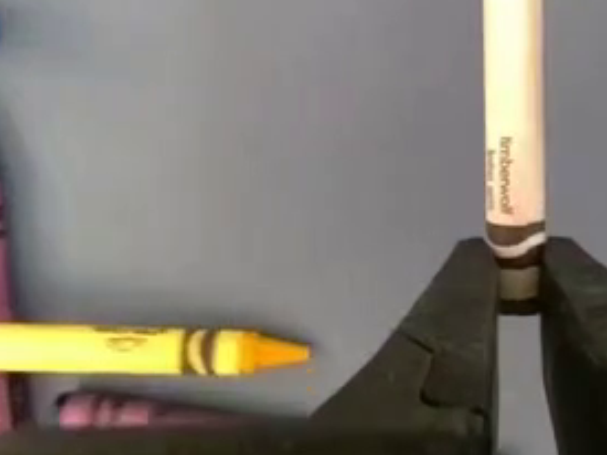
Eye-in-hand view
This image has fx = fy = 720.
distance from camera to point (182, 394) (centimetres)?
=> Approximately 15.9 cm.
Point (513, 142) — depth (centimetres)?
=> I'd say 8.7 cm.
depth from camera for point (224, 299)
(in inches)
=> 6.0 in from the camera.
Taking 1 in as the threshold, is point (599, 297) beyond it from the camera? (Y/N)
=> Y
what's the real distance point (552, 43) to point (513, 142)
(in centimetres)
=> Best guess: 4.9 cm.
